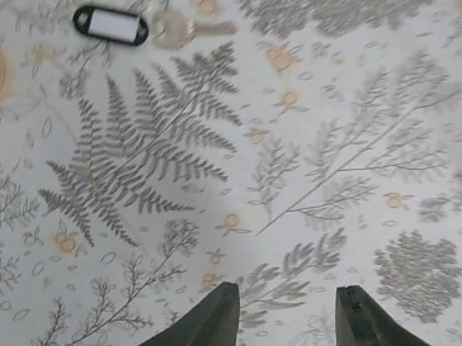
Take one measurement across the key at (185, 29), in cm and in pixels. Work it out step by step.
Actual size ~ 5.3 cm
Opposite edges: (152, 29), (235, 29)
Size in the image = 235 - 152 = 83 px
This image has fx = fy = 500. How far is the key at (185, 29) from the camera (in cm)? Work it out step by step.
Depth = focal length * actual size / size in the image = 500 * 5.3 / 83 = 31.9 cm
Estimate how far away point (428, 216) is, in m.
0.33
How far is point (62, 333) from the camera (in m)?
0.32
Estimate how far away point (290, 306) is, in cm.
32.5
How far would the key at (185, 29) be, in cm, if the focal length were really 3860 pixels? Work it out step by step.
Depth = focal length * actual size / size in the image = 3860 * 5.3 / 83 = 246.5 cm
